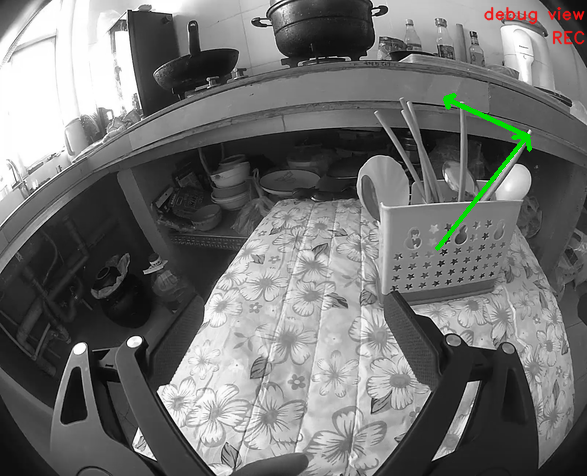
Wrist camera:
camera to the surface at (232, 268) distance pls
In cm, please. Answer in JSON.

{"estimate_cm": 36.7}

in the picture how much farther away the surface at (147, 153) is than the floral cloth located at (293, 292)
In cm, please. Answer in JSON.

{"estimate_cm": 21.4}

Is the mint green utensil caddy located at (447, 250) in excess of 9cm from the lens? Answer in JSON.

{"estimate": true}

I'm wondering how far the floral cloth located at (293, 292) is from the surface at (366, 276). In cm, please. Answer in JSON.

{"estimate_cm": 10.7}

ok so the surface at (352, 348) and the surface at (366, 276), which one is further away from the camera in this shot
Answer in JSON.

{"estimate": "surface at (366, 276)"}

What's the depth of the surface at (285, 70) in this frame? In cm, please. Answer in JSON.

{"estimate_cm": 29.5}

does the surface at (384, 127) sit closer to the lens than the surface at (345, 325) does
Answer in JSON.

{"estimate": true}

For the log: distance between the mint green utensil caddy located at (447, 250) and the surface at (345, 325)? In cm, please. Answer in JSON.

{"estimate_cm": 14.9}

